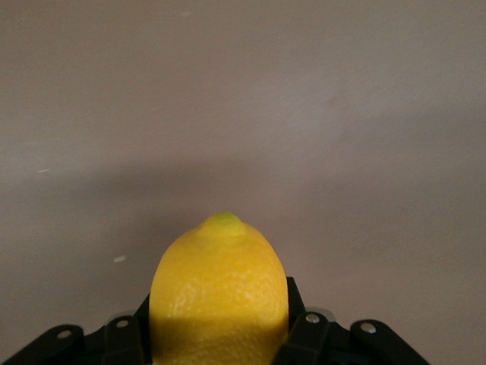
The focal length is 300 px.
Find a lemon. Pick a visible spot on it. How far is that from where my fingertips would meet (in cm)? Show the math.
Where the fingertips would meet: at (225, 290), depth ≈ 16.4 cm
Lemon: at (218, 311), depth ≈ 10.7 cm
Forward = object depth − fingertip depth = 10.7 − 16.4 = -5.7 cm
Right of the fingertips ≈ 0.1 cm
Down from the fingertips ≈ -1.3 cm
Total distance = √(forward² + right² + down²) = √((-5.7)² + 0.1² + (-1.3)²) = 5.8 cm
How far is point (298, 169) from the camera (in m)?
0.263
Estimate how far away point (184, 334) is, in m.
0.105
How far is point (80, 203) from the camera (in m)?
0.257
